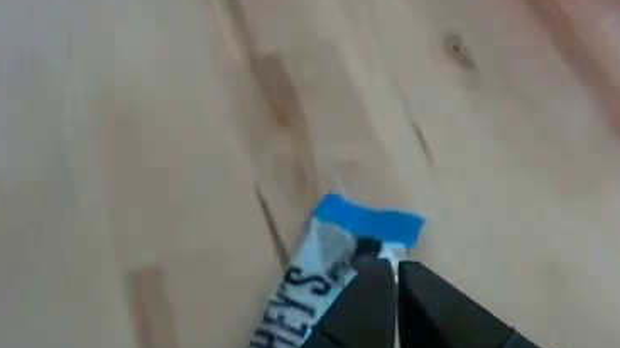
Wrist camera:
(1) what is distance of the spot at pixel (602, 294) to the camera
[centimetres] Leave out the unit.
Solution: 15.1
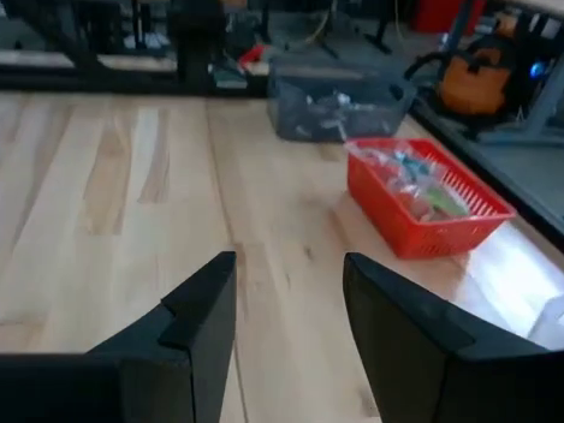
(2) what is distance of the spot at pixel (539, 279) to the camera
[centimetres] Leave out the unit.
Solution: 38.9
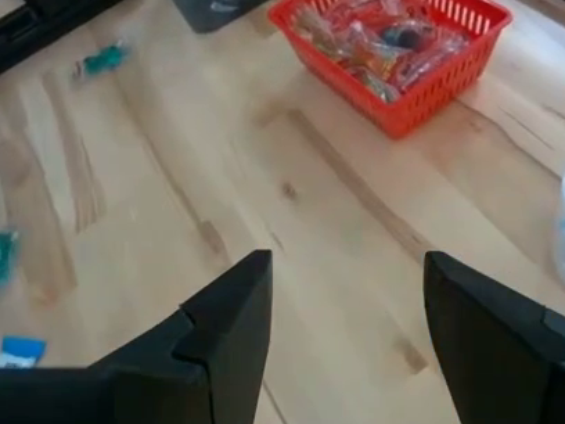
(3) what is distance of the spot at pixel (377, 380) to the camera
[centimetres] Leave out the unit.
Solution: 25.8
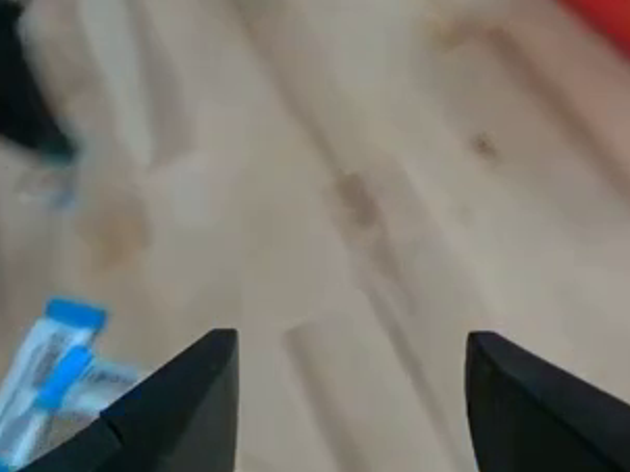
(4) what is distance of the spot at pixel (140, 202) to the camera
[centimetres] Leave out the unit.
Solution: 37.3
